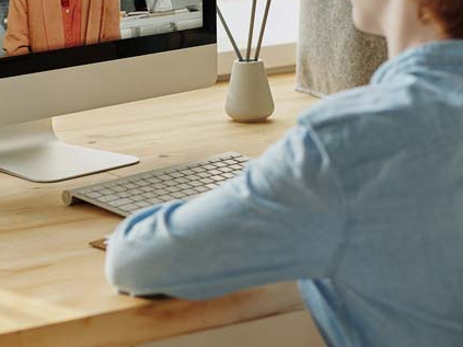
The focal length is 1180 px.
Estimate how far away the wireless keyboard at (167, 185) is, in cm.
157.0
